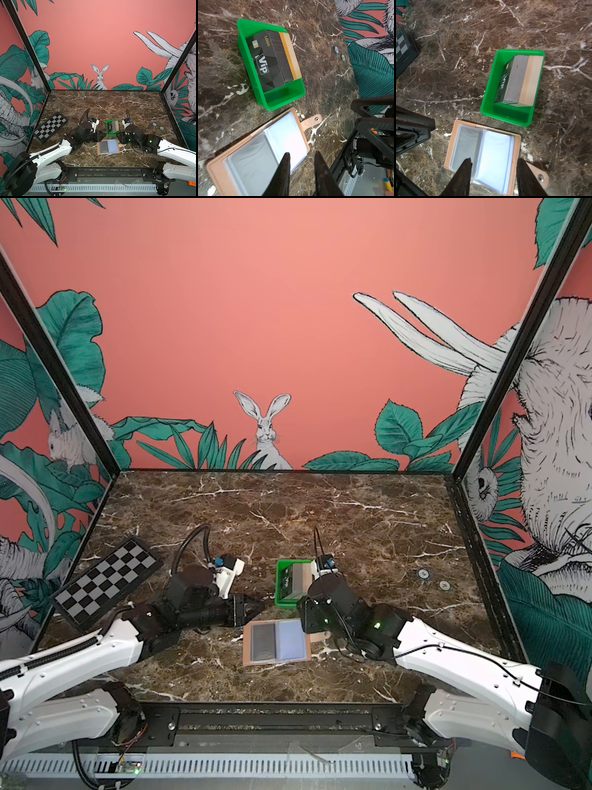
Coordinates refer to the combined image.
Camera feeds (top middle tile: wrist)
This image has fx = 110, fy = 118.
Input: how much further forward from the jaw tips to the black VIP card near <266, 64>
Measure in mm. Roughly is fine. Number only.
Output: 125
Input: Say the move that gets the fingers lined up with the black VIP card near <266, 64>. Measure in mm. Roughly is fine. Number only. Positive means right and up.
Output: (-55, +47)
